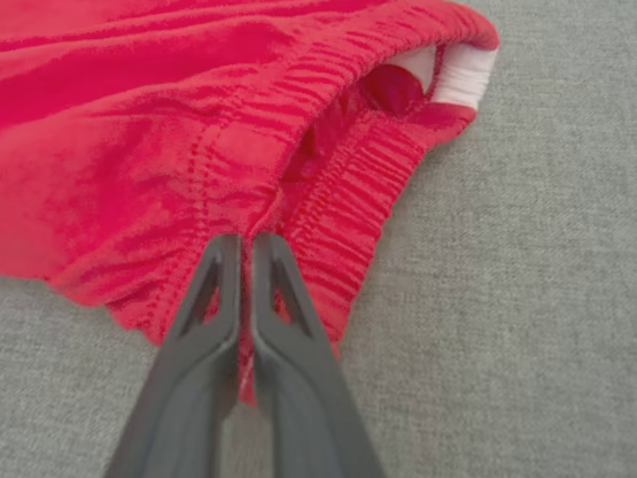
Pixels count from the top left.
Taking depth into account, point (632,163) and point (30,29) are 0.194 m apart.
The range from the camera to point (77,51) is 0.146 m.
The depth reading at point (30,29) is 0.181 m.
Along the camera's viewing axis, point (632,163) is 0.159 m out.
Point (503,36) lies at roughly 0.192 m from the camera.
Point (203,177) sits 0.113 m from the camera.
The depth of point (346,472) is 0.061 m.
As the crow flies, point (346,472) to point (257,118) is 0.074 m.
